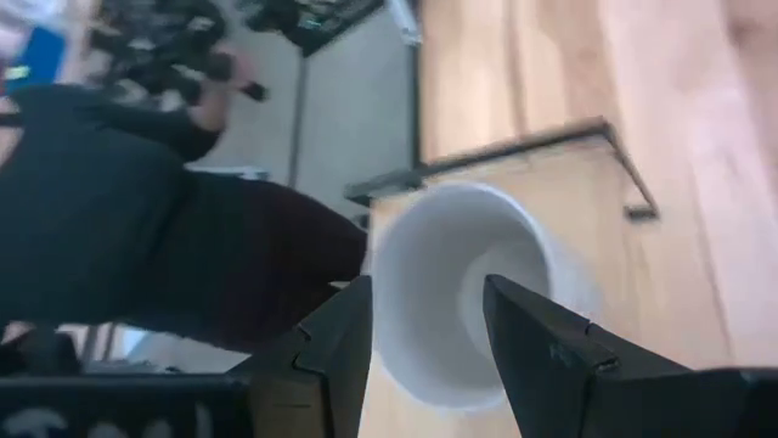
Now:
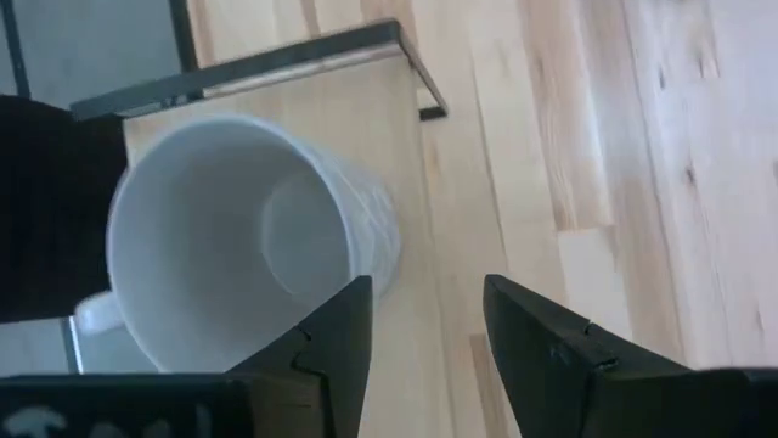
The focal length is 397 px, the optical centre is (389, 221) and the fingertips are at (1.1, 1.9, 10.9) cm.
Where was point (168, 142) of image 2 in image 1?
[417, 204]
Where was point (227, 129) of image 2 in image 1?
[465, 195]
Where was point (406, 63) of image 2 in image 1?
[612, 158]
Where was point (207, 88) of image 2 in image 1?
[425, 178]
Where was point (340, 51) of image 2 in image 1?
[548, 144]
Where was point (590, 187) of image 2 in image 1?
out of view
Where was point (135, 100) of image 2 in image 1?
[387, 182]
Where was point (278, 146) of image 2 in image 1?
[504, 214]
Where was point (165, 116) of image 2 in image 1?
[404, 196]
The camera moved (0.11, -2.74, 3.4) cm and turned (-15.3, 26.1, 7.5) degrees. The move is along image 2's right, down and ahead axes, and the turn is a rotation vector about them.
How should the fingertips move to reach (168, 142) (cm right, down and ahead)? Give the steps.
Match in image 1: (417, 204)
Lens distortion: small
Without the rotation = (417, 204) rotated by (15.3, -26.1, -7.5) degrees = (213, 95)
Parallax in y = 95 − 142 = -47 px
Pixels from centre = 95 − 221 = -126 px
Depth = (focal length × move down − pixels from centre × move ahead) ÷ parallax = (397 × (-2.74) − (-126) × 3.4) ÷ (-47) = (-1087.78 − (-428.4)) ÷ (-47) = -659.38 ÷ (-47) = 14.0 cm
Right of the camera = (x − centre x) × depth ÷ focal length = (168 − 389) × 14.0 ÷ 397 = -7.8 cm
Down from the camera = (y − centre y) × depth ÷ focal length = (142 − 221) × 14.0 ÷ 397 = -2.8 cm
Offset = (right, down, depth) − fingertips = (-7.8, -2.8, 14.0) − (1.1, 1.9, 10.9) = (-8.9, -4.7, 3.1) cm
Between the fingers? no
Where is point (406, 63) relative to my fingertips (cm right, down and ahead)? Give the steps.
Match in image 1: (612, 158)
Lens distortion: small
Without the rotation = (612, 158) rotated by (15.3, -26.1, -7.5) degrees = (404, 40)
Parallax in y = 40 − 63 = -23 px
Pixels from centre = 40 − 221 = -181 px
Depth = (focal length × move down − pixels from centre × move ahead) ÷ parallax = (397 × (-2.74) − (-181) × 3.4) ÷ (-23) = (-1087.78 − (-615.4)) ÷ (-23) = -472.38 ÷ (-23) = 20.5 cm
Right of the camera = (x − centre x) × depth ÷ focal length = (406 − 389) × 20.5 ÷ 397 = 0.9 cm
Down from the camera = (y − centre y) × depth ÷ focal length = (63 − 221) × 20.5 ÷ 397 = -8.2 cm
Offset = (right, down, depth) − fingertips = (0.9, -8.2, 20.5) − (1.1, 1.9, 10.9) = (-0.2, -10.1, 9.6) cm
Between the fingers? no
